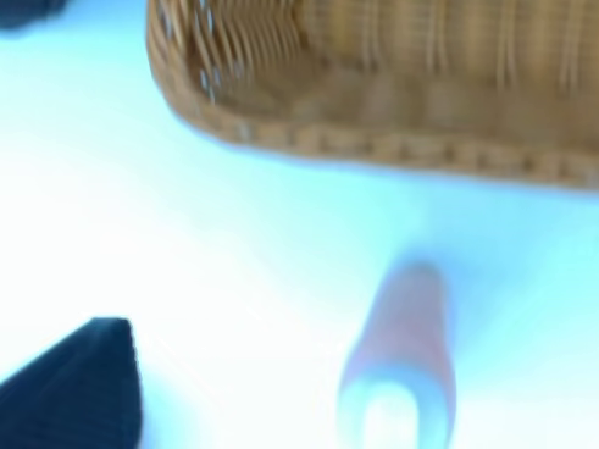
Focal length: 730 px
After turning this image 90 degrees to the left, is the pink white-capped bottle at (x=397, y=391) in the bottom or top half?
Top.
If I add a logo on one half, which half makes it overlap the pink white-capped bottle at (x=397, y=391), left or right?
Right.
